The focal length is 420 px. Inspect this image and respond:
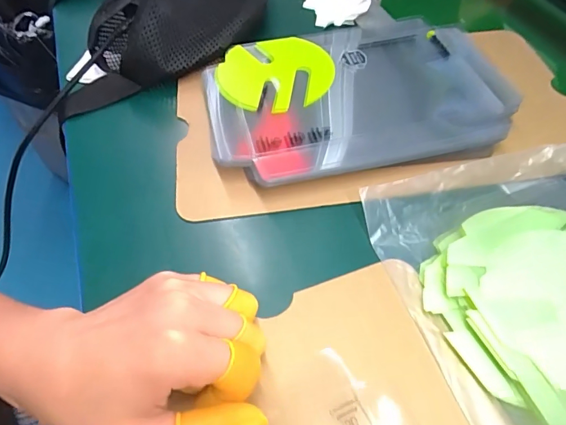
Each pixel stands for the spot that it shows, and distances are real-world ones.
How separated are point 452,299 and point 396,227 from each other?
61 mm

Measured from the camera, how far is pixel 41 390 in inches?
7.31

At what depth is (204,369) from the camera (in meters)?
0.182

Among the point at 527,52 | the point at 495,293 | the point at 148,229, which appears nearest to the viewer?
the point at 495,293

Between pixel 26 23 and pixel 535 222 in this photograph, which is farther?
pixel 26 23

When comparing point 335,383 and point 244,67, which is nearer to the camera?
point 335,383

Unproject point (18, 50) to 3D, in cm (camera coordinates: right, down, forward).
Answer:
(-47.0, -28.8, 73.9)

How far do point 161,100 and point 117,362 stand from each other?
0.870 feet

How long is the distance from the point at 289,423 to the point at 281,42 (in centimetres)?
31.2

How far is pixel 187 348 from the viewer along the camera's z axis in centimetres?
18.1

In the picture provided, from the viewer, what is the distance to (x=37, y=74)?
764mm

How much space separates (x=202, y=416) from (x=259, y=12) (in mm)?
364

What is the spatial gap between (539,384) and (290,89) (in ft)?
0.863

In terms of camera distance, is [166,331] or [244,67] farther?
[244,67]

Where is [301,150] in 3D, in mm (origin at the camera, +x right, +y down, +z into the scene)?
(13, -44, 298)

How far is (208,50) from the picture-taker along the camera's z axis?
37.6 centimetres

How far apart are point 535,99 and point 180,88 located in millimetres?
311

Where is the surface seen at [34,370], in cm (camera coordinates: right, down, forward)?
(-11.3, 7.2, 18.8)

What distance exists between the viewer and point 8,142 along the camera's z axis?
64.01 inches

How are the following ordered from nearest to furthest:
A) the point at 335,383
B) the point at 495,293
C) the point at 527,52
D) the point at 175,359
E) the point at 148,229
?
the point at 175,359
the point at 335,383
the point at 495,293
the point at 148,229
the point at 527,52

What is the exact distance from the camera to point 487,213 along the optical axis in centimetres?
26.9

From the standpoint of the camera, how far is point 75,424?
0.600ft

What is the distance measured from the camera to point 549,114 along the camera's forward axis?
35.4cm
